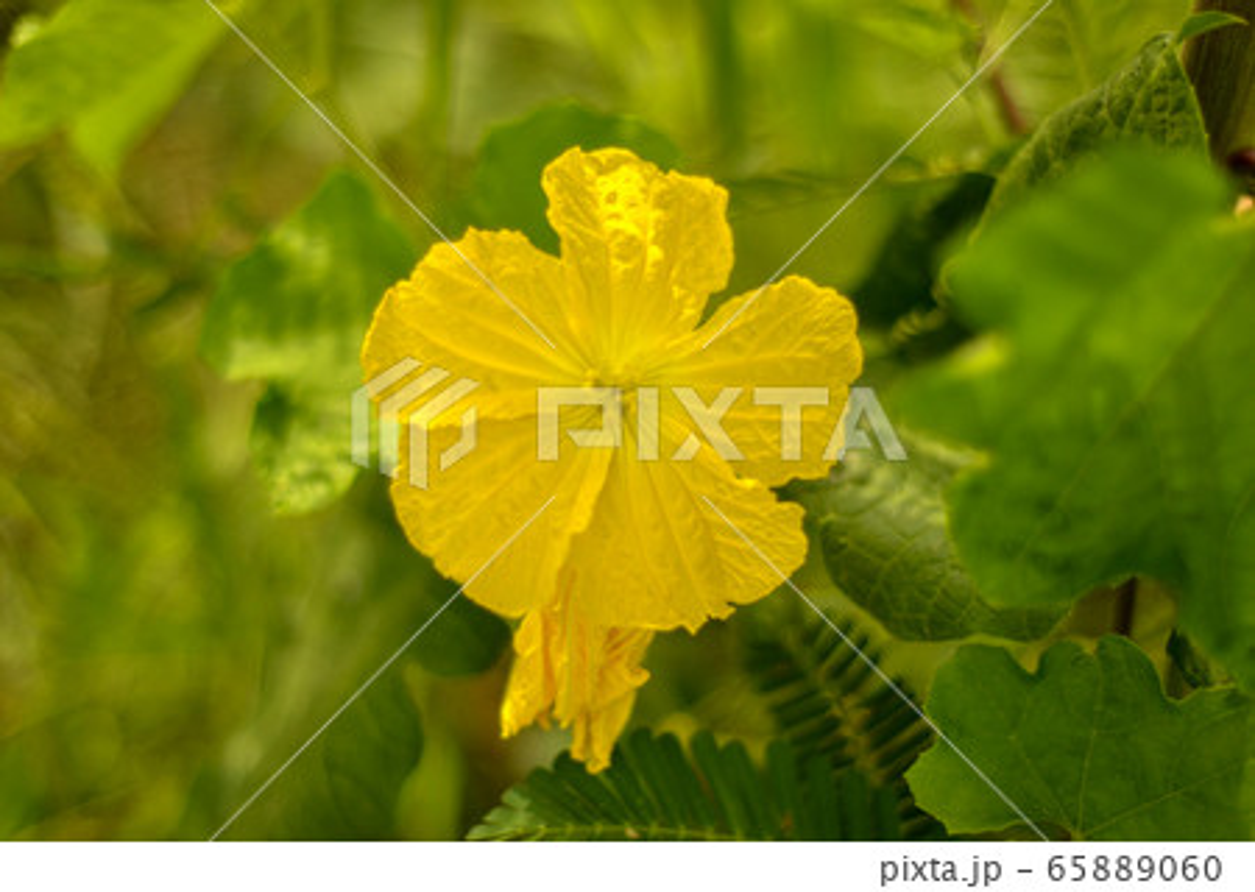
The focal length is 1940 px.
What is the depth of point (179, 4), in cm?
36.6
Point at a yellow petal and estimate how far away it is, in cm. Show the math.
Position in the image: (681, 544)
Endpoints: (567, 564), (801, 519)
Size in pixels = √((801 − 567)² + (564 − 519)²) = 238 px
Real size ≈ 3.4 cm
Distance from the camera = focal length × real size / size in pixels = 1940 × 3.4 / 238 = 27.7 cm
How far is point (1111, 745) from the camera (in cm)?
28.8
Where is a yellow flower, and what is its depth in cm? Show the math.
Position in the image: (631, 489)
Endpoints: (581, 756), (631, 154)
Size in pixels = √((631 − 581)² + (756 − 154)²) = 604 px
Real size ≈ 8.7 cm
Distance from the camera = focal length × real size / size in pixels = 1940 × 8.7 / 604 = 27.9 cm
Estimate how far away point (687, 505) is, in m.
0.281
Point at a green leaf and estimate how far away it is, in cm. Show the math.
Position in the image: (693, 795)
Endpoints: (469, 834), (893, 801)
Size in pixels = √((893 − 469)² + (834 − 801)²) = 425 px
Real size ≈ 7.0 cm
Distance from the camera = focal length × real size / size in pixels = 1940 × 7.0 / 425 = 32.0 cm
